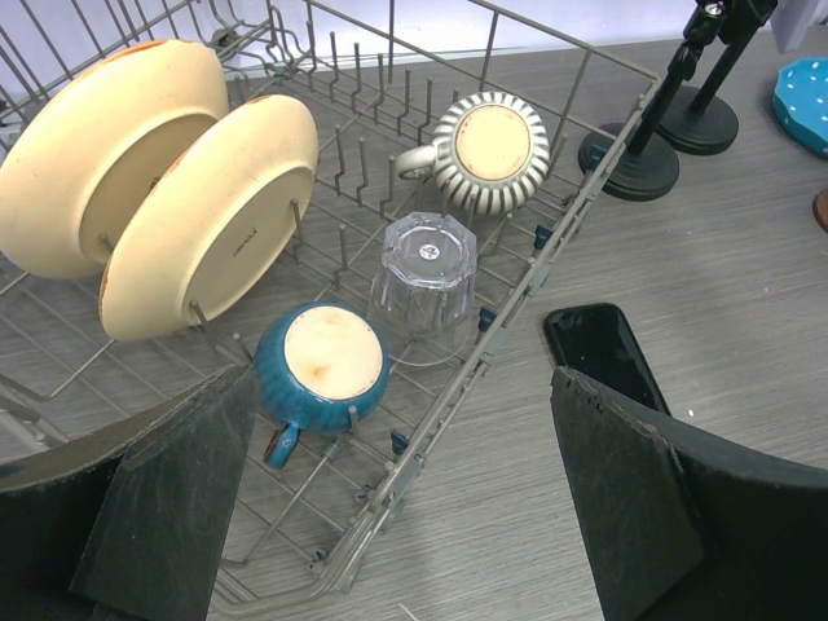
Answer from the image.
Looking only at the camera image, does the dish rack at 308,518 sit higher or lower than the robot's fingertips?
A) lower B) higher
A
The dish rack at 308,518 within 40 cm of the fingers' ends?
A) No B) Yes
B
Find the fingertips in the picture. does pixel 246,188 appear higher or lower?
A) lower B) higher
B
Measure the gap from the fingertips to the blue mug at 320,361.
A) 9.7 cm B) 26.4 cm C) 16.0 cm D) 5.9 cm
C
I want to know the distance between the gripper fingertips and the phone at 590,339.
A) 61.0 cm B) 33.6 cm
B
